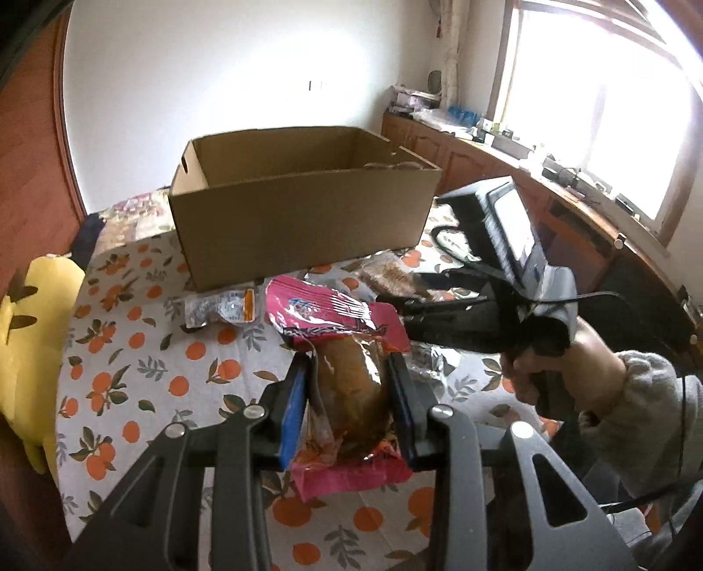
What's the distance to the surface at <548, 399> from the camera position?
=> Looks like 17.1 cm.
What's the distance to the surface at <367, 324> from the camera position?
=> Looks like 13.7 cm.
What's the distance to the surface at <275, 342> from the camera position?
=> Looks like 24.3 cm.
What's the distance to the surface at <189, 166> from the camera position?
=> Looks like 28.0 cm.
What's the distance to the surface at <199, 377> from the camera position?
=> Looks like 20.3 cm.
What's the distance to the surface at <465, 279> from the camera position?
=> Looks like 24.6 cm.
